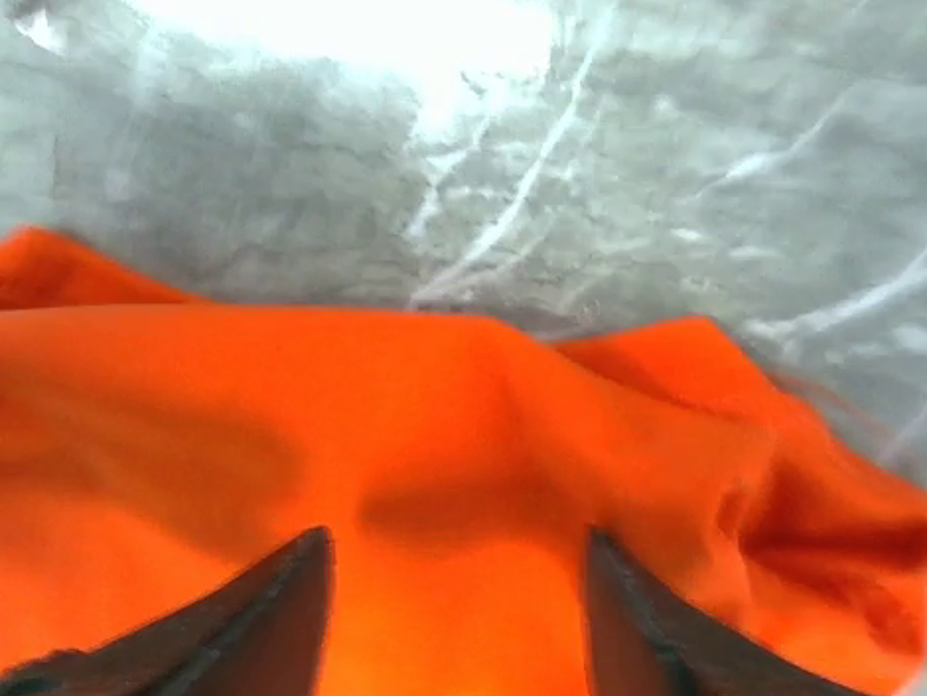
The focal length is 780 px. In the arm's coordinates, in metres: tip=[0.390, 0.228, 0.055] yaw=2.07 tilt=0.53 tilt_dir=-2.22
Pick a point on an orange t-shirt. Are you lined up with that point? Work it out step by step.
Orange t-shirt: pixel (427, 409)
Going straight down, the gripper lands at: (472, 515)
Offset right in the picture ~ -0.010 m
Offset up in the picture ~ 0.022 m
Picture right, in the arm's axes = (cos(yaw), sin(yaw)) = (cos(2.07), sin(2.07)) = (-0.479, 0.878)
Picture up, in the arm's axes = (-sin(yaw), cos(yaw)) = (-0.878, -0.479)
Move = offset right * picture right + offset up * picture up = -0.010 * (-0.479, 0.878) + 0.022 * (-0.878, -0.479) = (-0.015, -0.019) m
Target = tip + move = (0.390, 0.228) + (-0.015, -0.019) = (0.375, 0.209) m
Distance to move = sqrt((-0.015)**2 + (-0.019)**2) = 0.024 m
Lined up (within 0.02 m)? 0.024 >= 0.02, so no
